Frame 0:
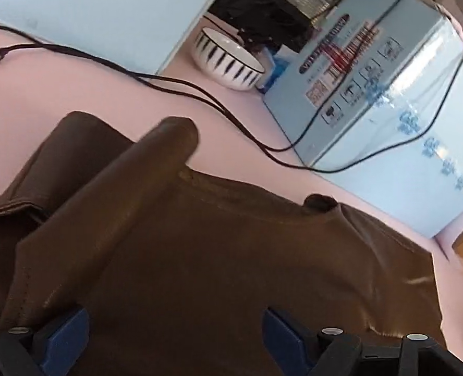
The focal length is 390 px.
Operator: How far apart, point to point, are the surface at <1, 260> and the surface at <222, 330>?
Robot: approximately 10.4 cm
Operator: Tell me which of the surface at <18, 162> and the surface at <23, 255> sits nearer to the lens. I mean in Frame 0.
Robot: the surface at <23, 255>
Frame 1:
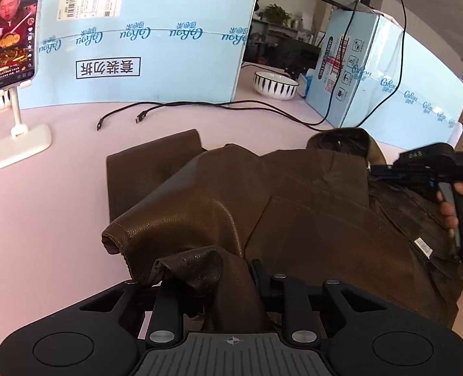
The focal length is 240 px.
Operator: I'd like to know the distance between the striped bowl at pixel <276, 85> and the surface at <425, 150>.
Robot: approximately 37.1 cm
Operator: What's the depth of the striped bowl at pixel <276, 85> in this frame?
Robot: approximately 51.0 cm
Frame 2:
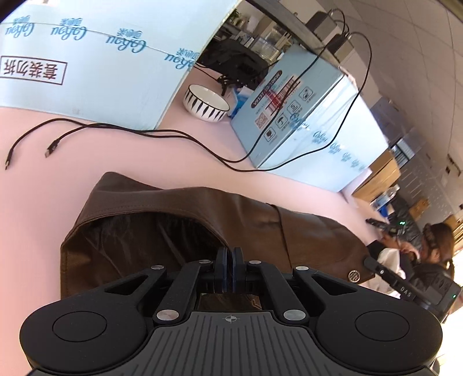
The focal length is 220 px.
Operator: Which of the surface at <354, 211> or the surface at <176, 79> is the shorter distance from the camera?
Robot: the surface at <176, 79>
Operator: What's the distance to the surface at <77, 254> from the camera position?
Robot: approximately 15.3 cm
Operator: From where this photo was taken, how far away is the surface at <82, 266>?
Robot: approximately 15.1 cm
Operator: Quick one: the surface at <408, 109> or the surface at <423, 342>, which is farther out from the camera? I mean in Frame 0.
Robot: the surface at <408, 109>
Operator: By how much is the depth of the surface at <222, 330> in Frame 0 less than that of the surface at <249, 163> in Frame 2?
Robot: 29.0 cm
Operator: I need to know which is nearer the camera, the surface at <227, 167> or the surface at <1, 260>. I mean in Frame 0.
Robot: the surface at <1, 260>
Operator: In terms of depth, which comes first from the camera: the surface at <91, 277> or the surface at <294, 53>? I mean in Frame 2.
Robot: the surface at <91, 277>
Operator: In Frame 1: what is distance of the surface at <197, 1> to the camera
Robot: approximately 30.2 cm
